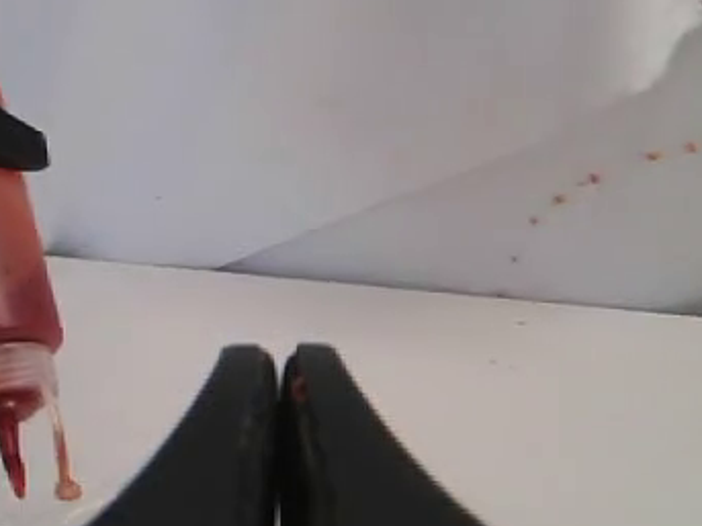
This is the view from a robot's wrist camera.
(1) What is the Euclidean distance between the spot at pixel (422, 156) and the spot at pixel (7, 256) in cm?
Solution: 32.4
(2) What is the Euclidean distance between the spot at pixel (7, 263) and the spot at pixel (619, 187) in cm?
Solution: 40.3
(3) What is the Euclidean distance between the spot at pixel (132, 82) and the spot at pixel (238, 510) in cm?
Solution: 70.5
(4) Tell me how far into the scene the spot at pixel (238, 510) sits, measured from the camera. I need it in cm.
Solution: 8.0
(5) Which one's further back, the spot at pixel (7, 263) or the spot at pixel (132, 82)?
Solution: spot at pixel (132, 82)
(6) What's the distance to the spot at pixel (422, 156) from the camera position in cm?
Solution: 69.4
